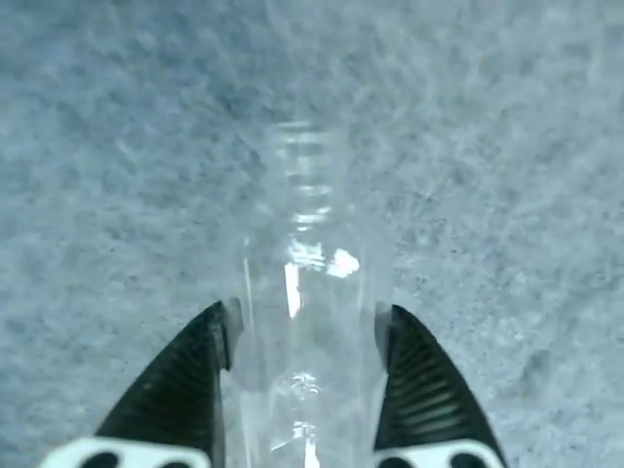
- Which is farther away in this picture, the topless bottle located at 307,244 or the spot at pixel 609,295?
- That's the spot at pixel 609,295.
- How far from the camera would you say the spot at pixel 79,173 is? I need it in m.
- Estimated at 0.139m.
- What's the distance to the spot at pixel 179,376 from the camera position? I need it in m.
- The spot at pixel 179,376 sits about 0.092m away.
- How far away from the viewer does the spot at pixel 455,22 sit? I need it in m.
- That's 0.136m.
- Let me know whether the spot at pixel 106,134 is farther from the camera than 0.08m. Write 1 for yes and 0 for no.
- 1
